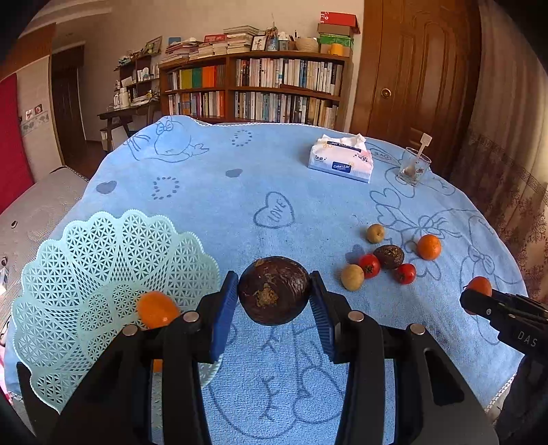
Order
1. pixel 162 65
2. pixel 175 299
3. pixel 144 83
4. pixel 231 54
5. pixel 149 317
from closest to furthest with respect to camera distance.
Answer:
pixel 149 317 < pixel 175 299 < pixel 231 54 < pixel 162 65 < pixel 144 83

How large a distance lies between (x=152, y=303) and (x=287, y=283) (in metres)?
0.12

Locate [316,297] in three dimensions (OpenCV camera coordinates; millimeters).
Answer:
(22, 37, 100)

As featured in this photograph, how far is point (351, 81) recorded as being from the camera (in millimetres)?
1089

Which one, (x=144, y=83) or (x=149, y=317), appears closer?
(x=149, y=317)

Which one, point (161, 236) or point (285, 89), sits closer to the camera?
point (161, 236)

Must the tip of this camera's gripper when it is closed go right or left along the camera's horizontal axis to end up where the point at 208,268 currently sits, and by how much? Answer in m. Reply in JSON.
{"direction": "left", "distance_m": 0.053}

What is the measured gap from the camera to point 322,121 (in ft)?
3.92

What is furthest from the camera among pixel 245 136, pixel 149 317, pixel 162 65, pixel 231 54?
pixel 162 65

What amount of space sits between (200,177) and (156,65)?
2333 millimetres

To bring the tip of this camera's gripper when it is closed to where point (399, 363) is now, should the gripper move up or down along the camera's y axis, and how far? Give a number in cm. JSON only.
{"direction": "down", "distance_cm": 1.7}

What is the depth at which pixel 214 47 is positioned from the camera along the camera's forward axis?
1.09 m

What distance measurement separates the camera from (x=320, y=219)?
11.63 inches

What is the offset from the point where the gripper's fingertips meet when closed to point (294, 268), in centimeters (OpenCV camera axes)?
(1.3, -1.1, -1.6)

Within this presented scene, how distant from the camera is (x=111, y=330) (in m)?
0.14

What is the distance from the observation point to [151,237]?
200mm

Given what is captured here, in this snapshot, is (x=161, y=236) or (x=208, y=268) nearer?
(x=208, y=268)

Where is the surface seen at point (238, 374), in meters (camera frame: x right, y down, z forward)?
(-0.027, 0.121, 0.137)

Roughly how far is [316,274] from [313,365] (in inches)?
3.76

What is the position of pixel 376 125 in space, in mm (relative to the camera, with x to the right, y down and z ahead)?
(713, -678, 1197)

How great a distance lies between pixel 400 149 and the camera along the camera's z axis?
55.5 centimetres

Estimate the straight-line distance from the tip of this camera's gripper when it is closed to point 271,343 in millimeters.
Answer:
75

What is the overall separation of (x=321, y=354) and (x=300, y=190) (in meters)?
0.26

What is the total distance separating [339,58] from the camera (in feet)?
2.83

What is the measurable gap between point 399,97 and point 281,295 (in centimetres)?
150.4

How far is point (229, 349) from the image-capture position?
153 millimetres

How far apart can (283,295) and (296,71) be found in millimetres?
1406
